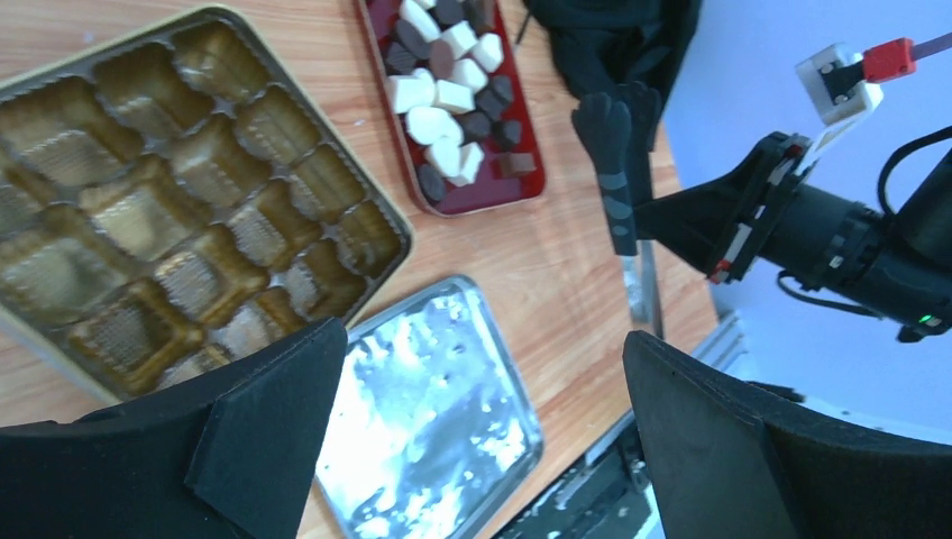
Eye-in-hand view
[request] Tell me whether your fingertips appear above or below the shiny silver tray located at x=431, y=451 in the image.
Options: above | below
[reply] above
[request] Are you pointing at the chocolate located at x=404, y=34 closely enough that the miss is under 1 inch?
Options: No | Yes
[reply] No
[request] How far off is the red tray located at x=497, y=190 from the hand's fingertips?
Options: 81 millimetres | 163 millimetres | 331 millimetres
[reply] 331 millimetres
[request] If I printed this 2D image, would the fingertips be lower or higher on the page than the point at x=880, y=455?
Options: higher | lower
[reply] higher
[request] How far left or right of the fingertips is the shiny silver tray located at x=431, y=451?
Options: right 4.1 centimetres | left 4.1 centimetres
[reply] left 4.1 centimetres
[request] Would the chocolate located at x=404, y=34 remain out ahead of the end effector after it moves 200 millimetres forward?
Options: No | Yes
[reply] Yes
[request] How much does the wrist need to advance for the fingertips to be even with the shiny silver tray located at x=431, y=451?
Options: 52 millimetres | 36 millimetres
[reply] 52 millimetres
